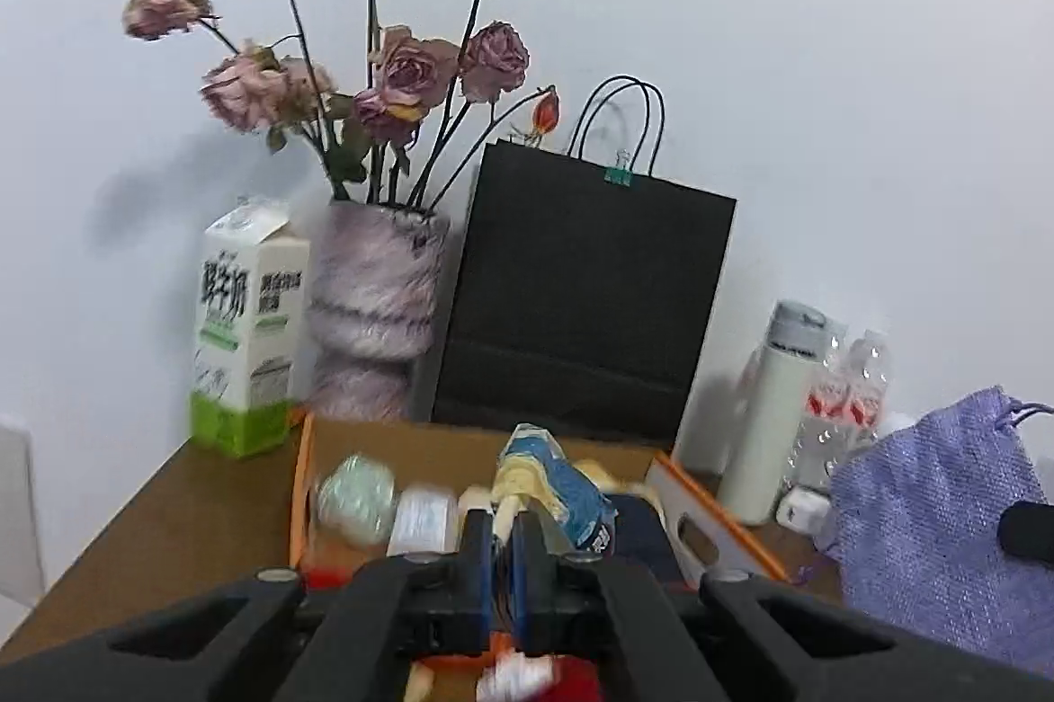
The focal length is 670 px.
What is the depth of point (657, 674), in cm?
6.8
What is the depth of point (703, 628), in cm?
8.7
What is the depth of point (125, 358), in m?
0.764
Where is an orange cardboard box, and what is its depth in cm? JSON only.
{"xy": [719, 525], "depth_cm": 50.8}
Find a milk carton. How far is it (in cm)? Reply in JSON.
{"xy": [246, 336], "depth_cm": 54.3}
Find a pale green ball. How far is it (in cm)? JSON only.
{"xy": [359, 498], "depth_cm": 47.5}
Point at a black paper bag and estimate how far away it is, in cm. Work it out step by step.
Pixel: (584, 300)
Edges: (456, 278), (704, 338)
Size in the image = sqrt((704 - 456)**2 + (338 - 278)**2) = 255 px
Actual size ~ 25.3 cm
Distance from the camera = focal length * actual size / size in the image = 670 * 25.3 / 255 = 66.5 cm
